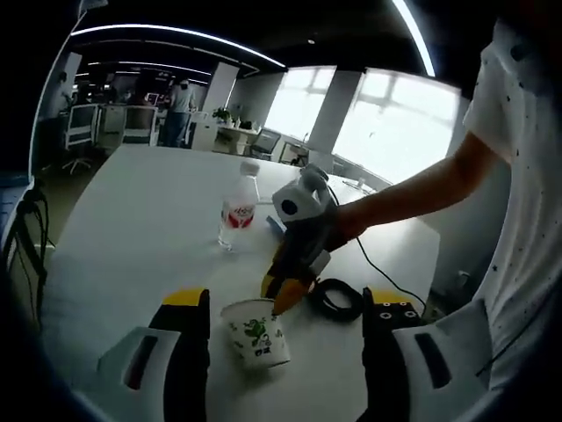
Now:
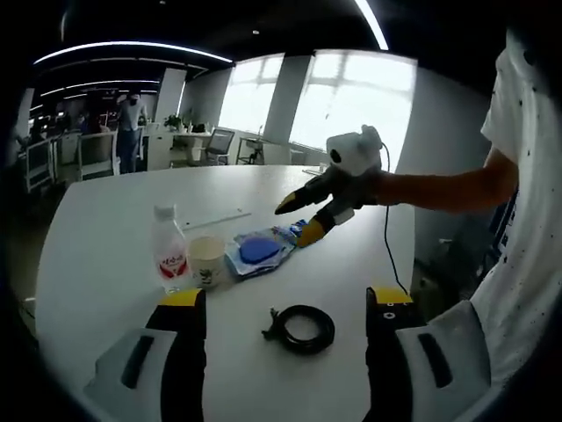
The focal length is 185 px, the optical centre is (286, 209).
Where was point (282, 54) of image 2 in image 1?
[334, 67]
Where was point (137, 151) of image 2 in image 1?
[183, 135]
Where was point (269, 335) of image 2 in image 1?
[309, 297]
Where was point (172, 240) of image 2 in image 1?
[248, 192]
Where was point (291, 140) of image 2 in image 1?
[334, 152]
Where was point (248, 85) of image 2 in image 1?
[299, 92]
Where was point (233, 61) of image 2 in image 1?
[285, 67]
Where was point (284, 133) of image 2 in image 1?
[328, 144]
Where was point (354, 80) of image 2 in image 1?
[400, 103]
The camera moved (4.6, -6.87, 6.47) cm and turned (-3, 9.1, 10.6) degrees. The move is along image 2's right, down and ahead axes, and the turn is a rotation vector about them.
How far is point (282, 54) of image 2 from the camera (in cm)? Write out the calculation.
Match in image 1: (334, 67)
Lens distortion: too large to triangulate
Depth ≈ 267.7 cm
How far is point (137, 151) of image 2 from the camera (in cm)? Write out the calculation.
Match in image 1: (183, 135)
Lens distortion: too large to triangulate
Depth ≈ 192.4 cm
